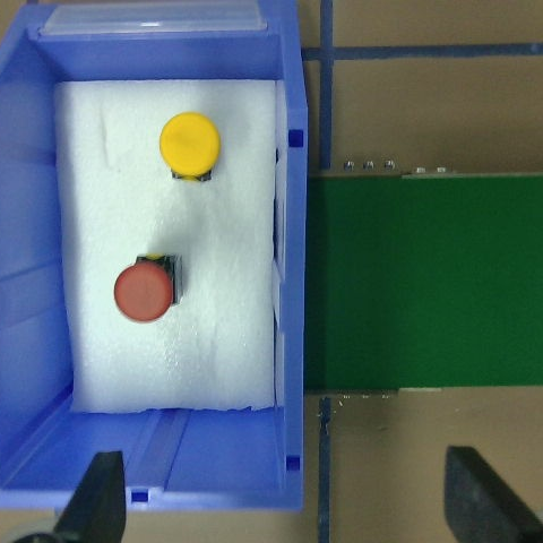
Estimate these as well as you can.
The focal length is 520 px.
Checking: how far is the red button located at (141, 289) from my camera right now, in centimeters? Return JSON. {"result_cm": 33.8}
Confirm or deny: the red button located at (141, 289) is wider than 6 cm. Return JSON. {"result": false}
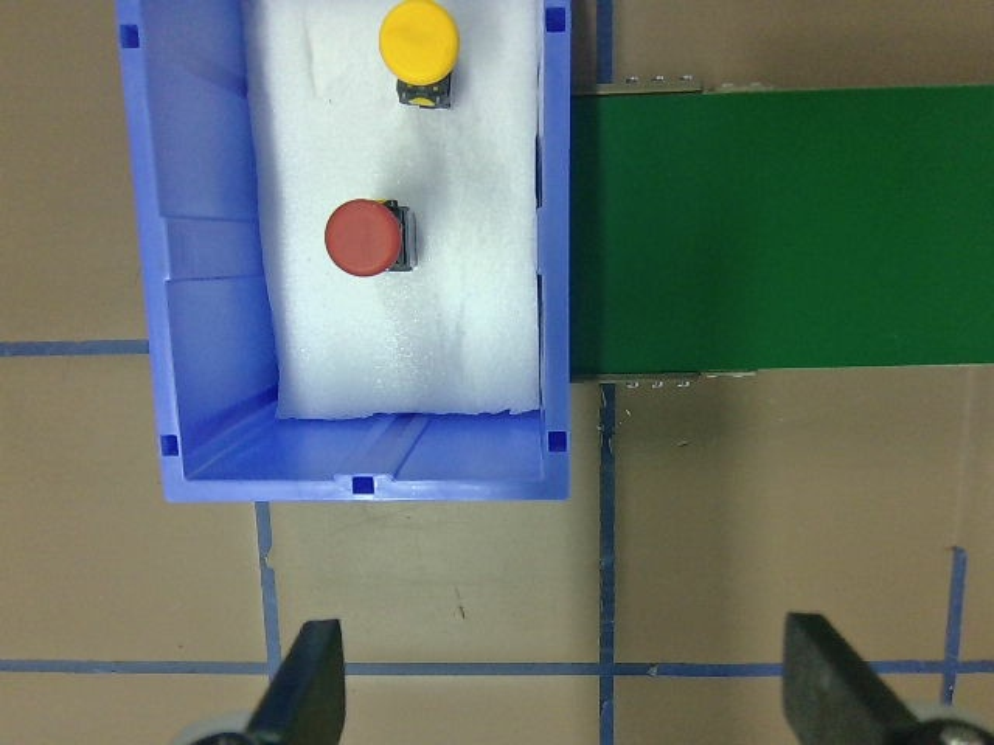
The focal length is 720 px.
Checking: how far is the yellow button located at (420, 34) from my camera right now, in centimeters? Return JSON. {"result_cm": 34.3}
